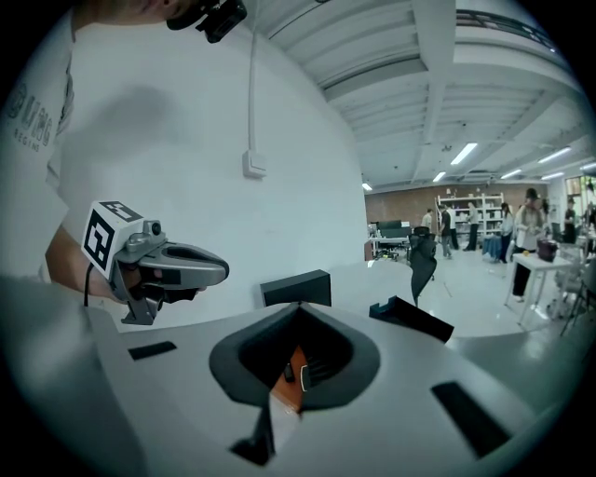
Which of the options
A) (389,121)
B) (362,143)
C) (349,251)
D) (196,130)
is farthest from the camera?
(362,143)

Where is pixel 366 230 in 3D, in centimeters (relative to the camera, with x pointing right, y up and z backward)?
(103.4, 8.4, -202.7)

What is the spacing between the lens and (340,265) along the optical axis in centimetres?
115.7

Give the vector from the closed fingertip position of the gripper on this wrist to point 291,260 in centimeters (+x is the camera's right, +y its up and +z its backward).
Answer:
(-2.6, -6.6, -57.3)

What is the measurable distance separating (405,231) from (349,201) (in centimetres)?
265.4

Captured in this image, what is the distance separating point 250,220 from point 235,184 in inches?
5.44

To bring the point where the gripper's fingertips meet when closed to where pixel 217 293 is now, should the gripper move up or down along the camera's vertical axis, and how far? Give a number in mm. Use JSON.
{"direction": "down", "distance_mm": 128}

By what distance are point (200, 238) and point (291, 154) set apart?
61.5 cm

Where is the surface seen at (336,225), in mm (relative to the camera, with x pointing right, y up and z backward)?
(308, 82, -1117)

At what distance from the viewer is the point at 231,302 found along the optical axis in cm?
42.9

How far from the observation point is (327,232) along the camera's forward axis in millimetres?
984

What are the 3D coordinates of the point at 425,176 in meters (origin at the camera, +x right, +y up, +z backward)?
(4.290, 2.022, -3.613)

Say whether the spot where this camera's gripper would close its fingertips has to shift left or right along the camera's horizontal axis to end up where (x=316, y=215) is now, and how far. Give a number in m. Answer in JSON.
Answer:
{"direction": "right", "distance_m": 0.116}

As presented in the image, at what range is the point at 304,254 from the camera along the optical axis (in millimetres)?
765

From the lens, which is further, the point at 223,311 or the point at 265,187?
the point at 265,187

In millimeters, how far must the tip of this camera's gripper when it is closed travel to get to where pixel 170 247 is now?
191

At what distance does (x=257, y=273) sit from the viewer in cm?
52.1

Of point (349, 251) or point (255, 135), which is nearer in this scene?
point (255, 135)

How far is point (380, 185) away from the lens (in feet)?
15.961

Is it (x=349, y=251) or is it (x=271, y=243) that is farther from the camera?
(x=349, y=251)

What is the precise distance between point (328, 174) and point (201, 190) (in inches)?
36.28

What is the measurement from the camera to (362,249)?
180.5 cm

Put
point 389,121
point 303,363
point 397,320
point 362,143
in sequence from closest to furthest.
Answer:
point 303,363, point 397,320, point 389,121, point 362,143

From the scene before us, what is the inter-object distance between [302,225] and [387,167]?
405.5 centimetres

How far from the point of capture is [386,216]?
191.57 inches

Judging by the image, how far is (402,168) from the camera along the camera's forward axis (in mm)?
3289

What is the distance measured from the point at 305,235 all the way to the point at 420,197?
556.1 centimetres
